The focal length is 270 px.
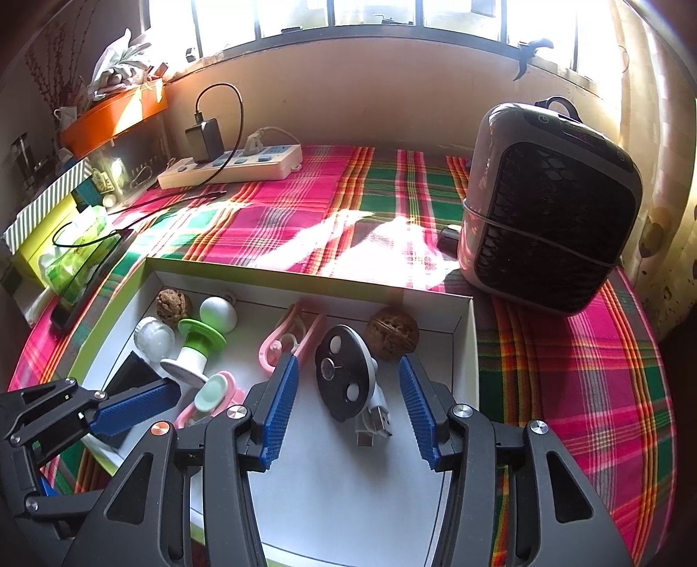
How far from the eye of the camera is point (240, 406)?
0.259 ft

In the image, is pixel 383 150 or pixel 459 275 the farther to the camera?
pixel 383 150

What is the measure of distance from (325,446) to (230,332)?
0.10m

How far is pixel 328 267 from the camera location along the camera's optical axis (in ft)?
0.67

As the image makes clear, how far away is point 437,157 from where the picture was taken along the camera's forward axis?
36.2cm

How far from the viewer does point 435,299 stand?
0.14 meters

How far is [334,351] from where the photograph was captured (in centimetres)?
12.6

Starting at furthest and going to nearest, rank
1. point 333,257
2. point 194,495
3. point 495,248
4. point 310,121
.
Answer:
point 310,121
point 333,257
point 495,248
point 194,495

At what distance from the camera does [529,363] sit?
0.459ft

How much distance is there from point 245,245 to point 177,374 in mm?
136

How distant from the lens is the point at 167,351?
150mm

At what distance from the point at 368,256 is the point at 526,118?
15.2 cm

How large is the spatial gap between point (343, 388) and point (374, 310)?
0.05 m

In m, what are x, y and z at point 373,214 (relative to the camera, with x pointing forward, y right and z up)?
(0.251, 0.026, 0.075)

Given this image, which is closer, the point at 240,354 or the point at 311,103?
the point at 240,354

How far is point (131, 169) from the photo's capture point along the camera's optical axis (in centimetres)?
36.9

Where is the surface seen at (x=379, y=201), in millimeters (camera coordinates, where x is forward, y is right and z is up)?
(270, 34, 96)
